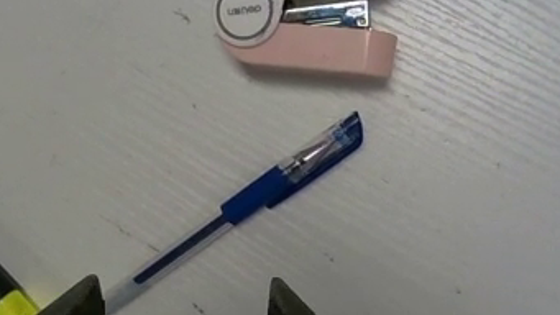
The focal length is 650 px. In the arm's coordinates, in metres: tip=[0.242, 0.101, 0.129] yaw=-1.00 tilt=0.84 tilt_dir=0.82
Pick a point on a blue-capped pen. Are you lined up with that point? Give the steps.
Blue-capped pen: at (344, 136)
Going straight down, the gripper lands at: (272, 238)
Gap right in the picture ≈ 0.027 m
Gap up in the picture ≈ 0.041 m
Picture right, in the arm's axes = (cos(yaw), sin(yaw)) = (cos(-1.00), sin(-1.00)) = (0.540, -0.841)
Picture up, in the arm's axes = (-sin(yaw), cos(yaw)) = (0.841, 0.540)
Move = gap right × picture right + gap up × picture up = 0.027 × (0.540, -0.841) + 0.041 × (0.841, 0.540) = (0.049, -0.001) m
New position = tip + move = (0.242, 0.101) + (0.049, -0.001) = (0.291, 0.100) m
Distance to move = √(0.049² + (-0.001)²) = 0.049 m
Lined up (within 0.02 m)? 0.049 ≥ 0.02, so no
